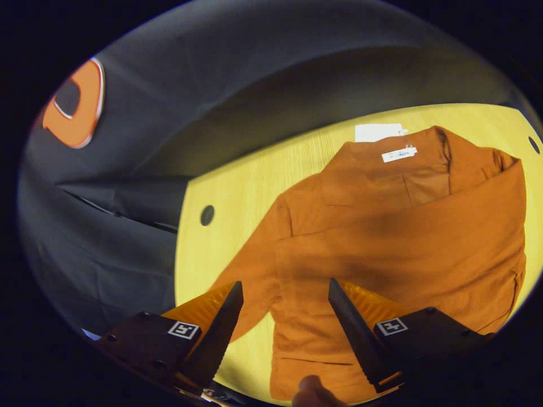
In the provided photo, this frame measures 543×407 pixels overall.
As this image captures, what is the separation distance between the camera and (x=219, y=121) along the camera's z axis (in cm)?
27.0

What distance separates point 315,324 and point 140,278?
2.549 ft

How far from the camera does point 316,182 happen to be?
0.916ft

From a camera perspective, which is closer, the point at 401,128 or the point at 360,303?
the point at 360,303

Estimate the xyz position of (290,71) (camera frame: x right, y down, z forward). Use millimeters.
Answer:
(20, -194, 174)

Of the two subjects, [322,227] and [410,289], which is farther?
[322,227]

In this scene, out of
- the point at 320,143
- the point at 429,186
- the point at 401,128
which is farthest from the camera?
the point at 320,143

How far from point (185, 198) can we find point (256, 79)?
1.579 feet

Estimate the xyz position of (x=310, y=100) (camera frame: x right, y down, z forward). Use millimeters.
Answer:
(58, -185, 238)

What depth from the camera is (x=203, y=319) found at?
0.265ft

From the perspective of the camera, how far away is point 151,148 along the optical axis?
11.67 inches

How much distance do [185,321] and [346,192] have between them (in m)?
0.250

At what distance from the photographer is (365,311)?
0.268ft

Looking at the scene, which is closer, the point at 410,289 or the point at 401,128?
the point at 410,289

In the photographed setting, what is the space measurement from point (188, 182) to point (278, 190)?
388mm

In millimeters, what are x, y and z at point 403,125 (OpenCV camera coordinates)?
(226, -160, 229)

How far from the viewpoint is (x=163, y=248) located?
662mm

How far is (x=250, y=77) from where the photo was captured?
0.598 feet

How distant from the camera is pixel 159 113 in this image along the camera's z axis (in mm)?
216

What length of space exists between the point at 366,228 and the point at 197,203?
447 millimetres

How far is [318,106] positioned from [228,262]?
14.62 inches

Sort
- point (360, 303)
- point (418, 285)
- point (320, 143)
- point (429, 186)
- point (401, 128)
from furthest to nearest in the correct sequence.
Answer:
point (320, 143)
point (401, 128)
point (429, 186)
point (418, 285)
point (360, 303)

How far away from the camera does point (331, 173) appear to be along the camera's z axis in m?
0.262
